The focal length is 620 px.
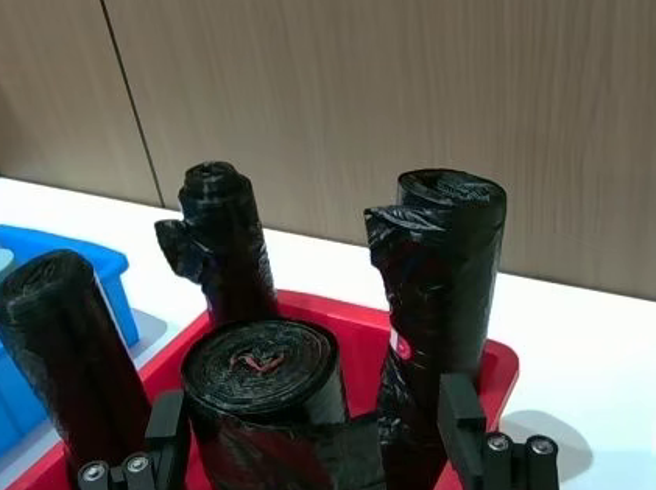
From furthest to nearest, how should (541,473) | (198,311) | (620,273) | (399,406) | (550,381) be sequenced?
(198,311) → (620,273) → (550,381) → (399,406) → (541,473)

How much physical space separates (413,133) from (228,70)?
18.0 cm

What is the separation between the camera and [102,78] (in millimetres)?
626

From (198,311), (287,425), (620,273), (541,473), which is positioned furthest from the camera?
(198,311)

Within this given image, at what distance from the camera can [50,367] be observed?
231mm

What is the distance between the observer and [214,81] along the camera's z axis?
54.5 cm

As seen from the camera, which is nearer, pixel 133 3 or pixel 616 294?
pixel 616 294

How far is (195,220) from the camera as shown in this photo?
12.00 inches

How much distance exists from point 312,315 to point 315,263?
0.606 feet

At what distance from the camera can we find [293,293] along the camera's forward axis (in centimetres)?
37.2

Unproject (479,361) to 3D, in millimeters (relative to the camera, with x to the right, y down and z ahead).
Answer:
(66, 51, 275)

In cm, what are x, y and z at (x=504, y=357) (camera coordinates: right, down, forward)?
(8.3, 5.3, 29.9)

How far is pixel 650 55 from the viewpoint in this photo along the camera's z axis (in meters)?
0.352

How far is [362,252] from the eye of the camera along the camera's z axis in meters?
0.543

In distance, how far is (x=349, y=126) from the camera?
0.491m

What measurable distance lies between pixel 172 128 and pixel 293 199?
0.151 m

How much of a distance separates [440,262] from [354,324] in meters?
0.106

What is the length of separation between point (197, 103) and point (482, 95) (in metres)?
0.277

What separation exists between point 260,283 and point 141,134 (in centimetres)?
37.9

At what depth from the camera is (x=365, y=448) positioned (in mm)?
158

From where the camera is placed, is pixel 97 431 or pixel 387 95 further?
pixel 387 95

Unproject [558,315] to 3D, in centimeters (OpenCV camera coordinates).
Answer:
(15.9, 4.8, 43.4)
